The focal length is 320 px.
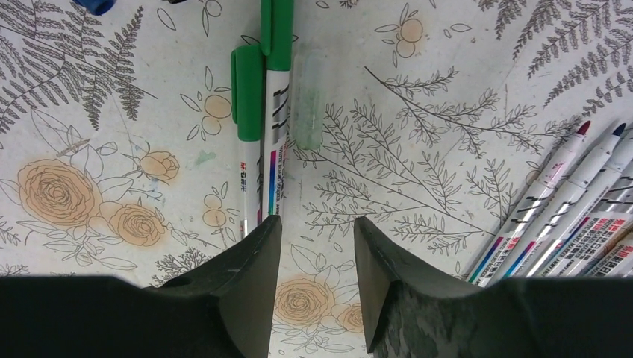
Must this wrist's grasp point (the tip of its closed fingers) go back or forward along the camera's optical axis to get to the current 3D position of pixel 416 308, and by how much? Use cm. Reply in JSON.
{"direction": "back", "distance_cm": 9.7}

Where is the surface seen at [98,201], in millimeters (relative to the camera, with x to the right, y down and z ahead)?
(-117, 10, 168)

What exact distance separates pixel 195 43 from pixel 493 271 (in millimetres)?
205

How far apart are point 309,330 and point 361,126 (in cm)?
13.9

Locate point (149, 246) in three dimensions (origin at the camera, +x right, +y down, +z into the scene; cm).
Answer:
(-9.6, 3.6, 18.1)

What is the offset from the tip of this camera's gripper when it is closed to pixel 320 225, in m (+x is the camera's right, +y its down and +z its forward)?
(0.001, 0.006, 0.031)

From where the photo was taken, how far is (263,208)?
166 millimetres

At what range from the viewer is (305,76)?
142mm

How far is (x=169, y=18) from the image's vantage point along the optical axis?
13.5 cm

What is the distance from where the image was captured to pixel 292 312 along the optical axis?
0.21 meters

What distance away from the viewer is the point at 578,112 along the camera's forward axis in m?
0.16

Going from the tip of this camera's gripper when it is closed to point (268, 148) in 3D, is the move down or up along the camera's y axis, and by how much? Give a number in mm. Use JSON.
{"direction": "up", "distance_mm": 34}

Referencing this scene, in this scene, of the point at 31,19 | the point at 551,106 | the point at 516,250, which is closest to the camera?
the point at 31,19

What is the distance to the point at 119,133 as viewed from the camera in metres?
0.15

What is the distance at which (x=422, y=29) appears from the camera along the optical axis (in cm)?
14.2

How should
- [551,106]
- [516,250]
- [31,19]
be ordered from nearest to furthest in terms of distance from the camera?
[31,19], [551,106], [516,250]

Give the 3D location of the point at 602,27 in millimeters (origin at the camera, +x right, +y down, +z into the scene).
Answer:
(128, -70, 144)

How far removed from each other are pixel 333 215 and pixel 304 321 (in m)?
0.08

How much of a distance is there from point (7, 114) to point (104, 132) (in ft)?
0.14

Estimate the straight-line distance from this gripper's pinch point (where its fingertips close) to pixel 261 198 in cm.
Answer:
3.4

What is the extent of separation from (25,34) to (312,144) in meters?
0.13

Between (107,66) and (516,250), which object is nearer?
(107,66)

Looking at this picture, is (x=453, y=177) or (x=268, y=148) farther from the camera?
(x=453, y=177)

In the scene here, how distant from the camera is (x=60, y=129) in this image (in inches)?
6.00

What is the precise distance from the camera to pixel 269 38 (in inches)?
5.13

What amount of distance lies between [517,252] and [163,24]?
21.6cm
